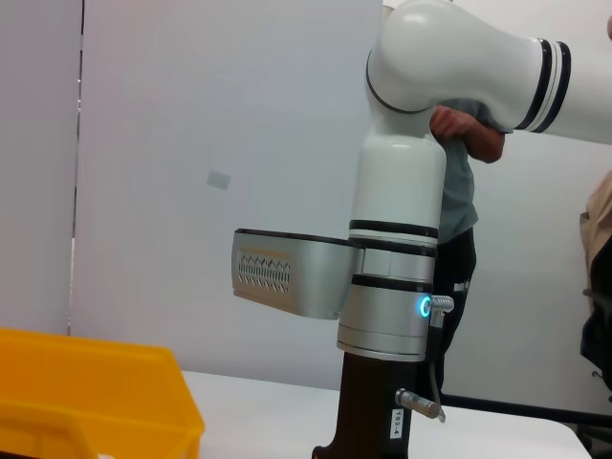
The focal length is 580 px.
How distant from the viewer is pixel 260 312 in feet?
2.610

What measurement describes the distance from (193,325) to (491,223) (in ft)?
6.355

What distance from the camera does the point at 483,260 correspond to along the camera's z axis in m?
2.509

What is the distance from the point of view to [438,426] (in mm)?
653

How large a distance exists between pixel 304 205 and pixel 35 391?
404mm

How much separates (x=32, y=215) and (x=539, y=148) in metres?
2.177

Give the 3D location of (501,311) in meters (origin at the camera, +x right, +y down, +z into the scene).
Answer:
(0.871, 0.344, 2.528)

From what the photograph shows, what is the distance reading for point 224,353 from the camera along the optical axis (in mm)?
806

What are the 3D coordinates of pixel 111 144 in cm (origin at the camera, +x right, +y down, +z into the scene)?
(-25.7, -11.9, 80.1)

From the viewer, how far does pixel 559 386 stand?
100.17 inches

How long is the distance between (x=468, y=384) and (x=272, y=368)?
2.024 metres

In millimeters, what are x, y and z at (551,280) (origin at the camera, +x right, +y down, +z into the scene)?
(1063, 207, 2480)

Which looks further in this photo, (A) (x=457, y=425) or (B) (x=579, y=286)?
(B) (x=579, y=286)

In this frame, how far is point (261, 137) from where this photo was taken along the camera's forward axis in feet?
2.550

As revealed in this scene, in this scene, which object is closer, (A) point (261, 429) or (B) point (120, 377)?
(B) point (120, 377)

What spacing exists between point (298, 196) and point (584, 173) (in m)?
2.014

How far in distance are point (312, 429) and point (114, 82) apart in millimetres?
519

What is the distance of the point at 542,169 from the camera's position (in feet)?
7.955

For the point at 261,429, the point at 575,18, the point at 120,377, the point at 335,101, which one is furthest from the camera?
the point at 575,18

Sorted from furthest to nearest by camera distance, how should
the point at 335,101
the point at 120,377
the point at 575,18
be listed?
the point at 575,18
the point at 335,101
the point at 120,377

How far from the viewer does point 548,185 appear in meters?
2.430

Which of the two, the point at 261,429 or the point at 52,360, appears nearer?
the point at 52,360

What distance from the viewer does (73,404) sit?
482 mm
